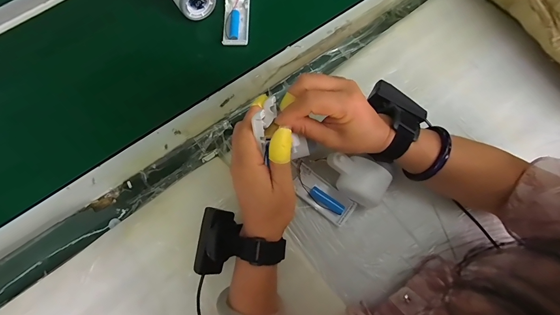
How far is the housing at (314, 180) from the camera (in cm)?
39.1
